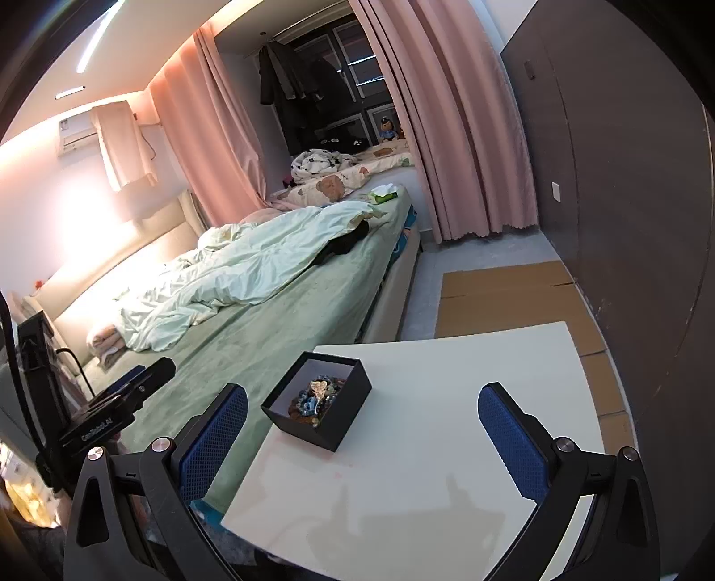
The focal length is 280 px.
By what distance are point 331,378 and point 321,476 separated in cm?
14.7

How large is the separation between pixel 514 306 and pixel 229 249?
137.9cm

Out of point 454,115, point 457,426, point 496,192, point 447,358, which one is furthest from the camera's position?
point 496,192

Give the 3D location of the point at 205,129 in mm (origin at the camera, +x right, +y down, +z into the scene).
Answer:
(-1283, -1471, 1649)

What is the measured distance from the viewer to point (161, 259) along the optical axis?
1884mm

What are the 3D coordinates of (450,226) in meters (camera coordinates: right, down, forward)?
(0.559, -0.510, 1.619)

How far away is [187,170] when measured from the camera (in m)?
1.899

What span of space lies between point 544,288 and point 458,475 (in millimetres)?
1125

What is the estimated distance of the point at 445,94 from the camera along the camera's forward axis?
3.690ft

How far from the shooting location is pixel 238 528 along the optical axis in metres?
0.237

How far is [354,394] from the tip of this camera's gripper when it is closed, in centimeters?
23.4

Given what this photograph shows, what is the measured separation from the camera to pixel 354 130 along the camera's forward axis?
7.614 ft

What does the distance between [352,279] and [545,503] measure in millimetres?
722

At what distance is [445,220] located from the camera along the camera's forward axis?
1.608 m

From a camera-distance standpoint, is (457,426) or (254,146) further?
(254,146)

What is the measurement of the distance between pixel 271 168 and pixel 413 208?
1.345 m

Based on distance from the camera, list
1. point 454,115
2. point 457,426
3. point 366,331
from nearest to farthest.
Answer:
point 457,426, point 366,331, point 454,115

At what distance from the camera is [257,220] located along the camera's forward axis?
1718 millimetres

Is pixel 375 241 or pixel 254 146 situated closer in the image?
pixel 375 241

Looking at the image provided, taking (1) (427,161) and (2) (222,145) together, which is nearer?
(1) (427,161)

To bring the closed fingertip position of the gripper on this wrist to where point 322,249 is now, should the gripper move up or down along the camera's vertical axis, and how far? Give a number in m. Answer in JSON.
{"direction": "up", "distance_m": 0.229}

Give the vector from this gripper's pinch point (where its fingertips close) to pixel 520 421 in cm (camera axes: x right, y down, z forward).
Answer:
(5.2, 0.1, -5.4)

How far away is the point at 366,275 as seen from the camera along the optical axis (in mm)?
812

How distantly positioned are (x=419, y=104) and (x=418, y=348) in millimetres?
1450

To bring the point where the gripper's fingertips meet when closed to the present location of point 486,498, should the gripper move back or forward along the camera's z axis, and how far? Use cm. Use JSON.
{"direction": "forward", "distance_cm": 7.4}

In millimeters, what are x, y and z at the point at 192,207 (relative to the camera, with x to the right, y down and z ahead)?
(-1589, -946, 2116)

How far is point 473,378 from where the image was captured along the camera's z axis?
338 mm
